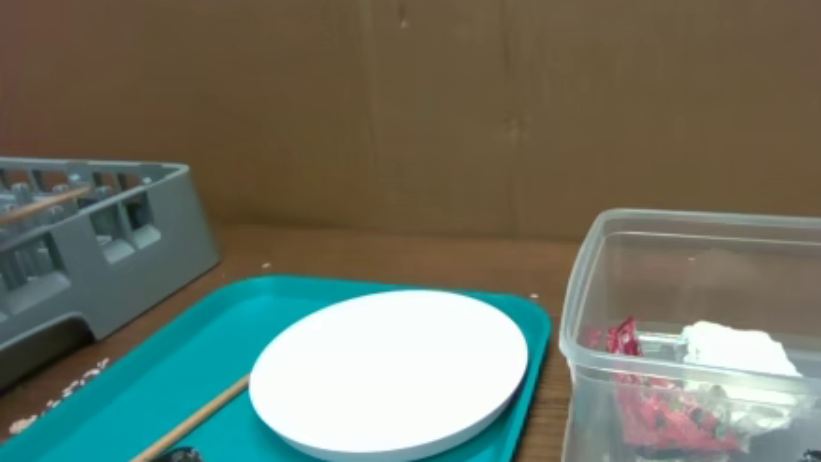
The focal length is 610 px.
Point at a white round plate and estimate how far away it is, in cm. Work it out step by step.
Pixel: (386, 376)
Edge pixels: (250, 401), (525, 355)
Size in the image = sqrt((525 - 250)**2 + (401 - 355)**2) = 279 px
Physical size ~ 17.9 cm
Distance from the camera = focal length * physical size / size in the image = 610 * 17.9 / 279 = 39.1 cm
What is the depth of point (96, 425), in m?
0.40
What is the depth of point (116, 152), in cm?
74.8
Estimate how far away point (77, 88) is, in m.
0.72
